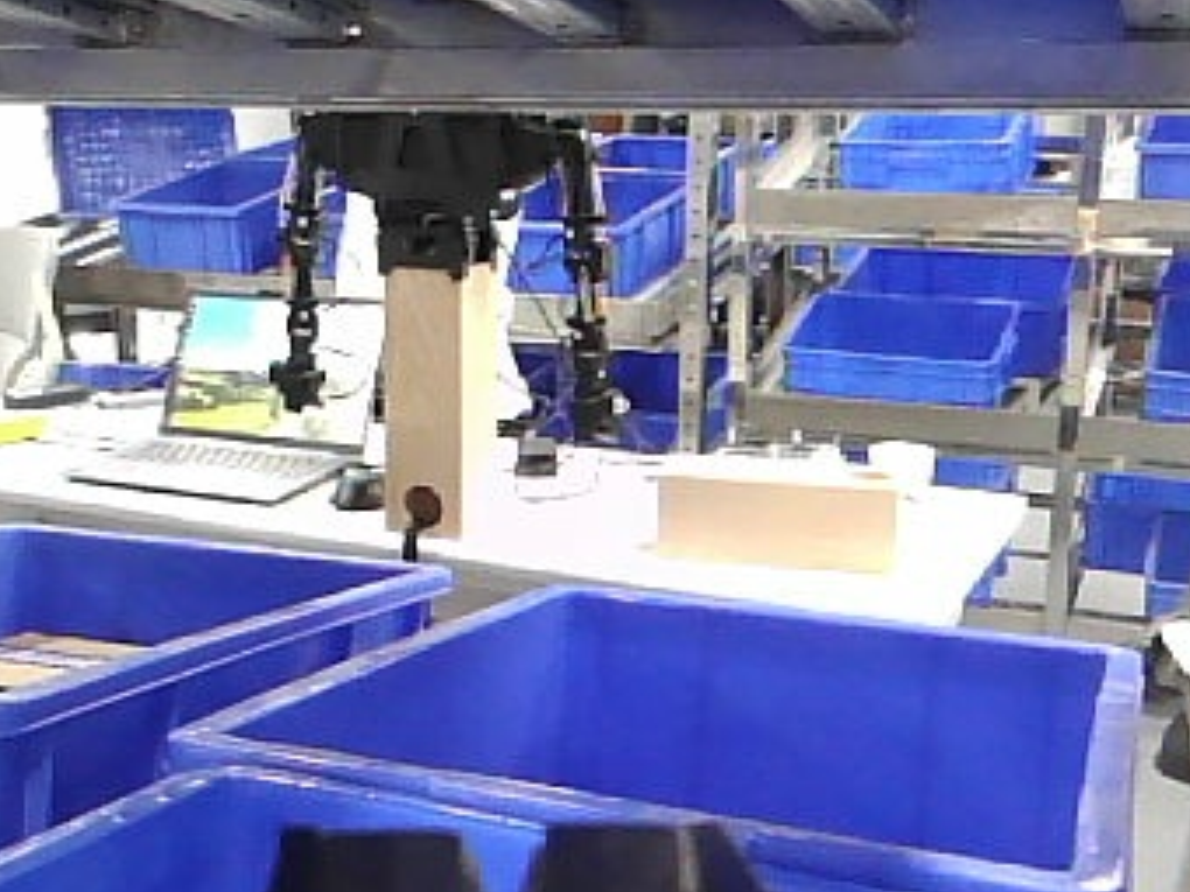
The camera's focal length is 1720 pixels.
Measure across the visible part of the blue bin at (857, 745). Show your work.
Real span ≈ 32.3 cm
Edges: (372, 658), (1130, 794)
Span in pixels = √((1130 - 372)² + (794 - 658)²) = 770 px
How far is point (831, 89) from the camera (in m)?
0.881
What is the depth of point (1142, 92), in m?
0.821
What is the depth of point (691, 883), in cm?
10.7
